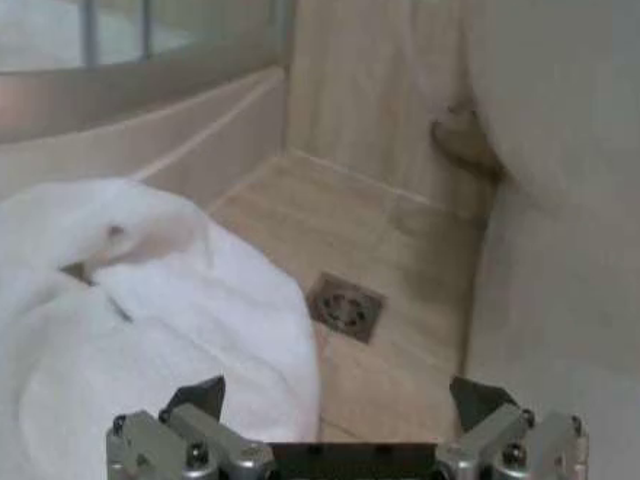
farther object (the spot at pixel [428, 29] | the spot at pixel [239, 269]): the spot at pixel [428, 29]
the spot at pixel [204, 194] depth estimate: 31 inches
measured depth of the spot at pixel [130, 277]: 18 inches
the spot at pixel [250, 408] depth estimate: 15 inches
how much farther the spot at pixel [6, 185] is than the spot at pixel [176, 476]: 15 inches
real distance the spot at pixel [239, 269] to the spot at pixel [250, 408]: 6 inches
